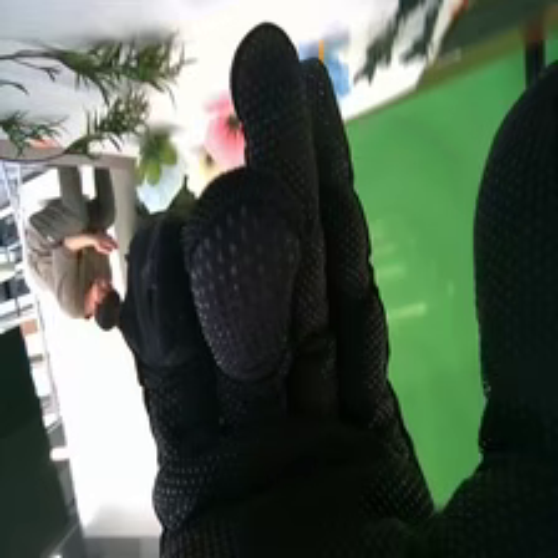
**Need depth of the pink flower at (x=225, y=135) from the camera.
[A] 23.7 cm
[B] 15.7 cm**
[A]

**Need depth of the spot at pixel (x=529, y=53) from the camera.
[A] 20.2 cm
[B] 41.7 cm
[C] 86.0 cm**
[B]

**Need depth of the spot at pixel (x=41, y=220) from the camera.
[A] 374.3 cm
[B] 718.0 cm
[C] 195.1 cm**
[C]

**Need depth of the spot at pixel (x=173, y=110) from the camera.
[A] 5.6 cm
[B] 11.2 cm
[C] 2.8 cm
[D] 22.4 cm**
[D]

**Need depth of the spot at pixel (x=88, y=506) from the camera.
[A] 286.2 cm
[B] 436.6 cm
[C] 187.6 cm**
[A]

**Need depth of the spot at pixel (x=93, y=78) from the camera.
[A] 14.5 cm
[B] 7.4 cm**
[A]

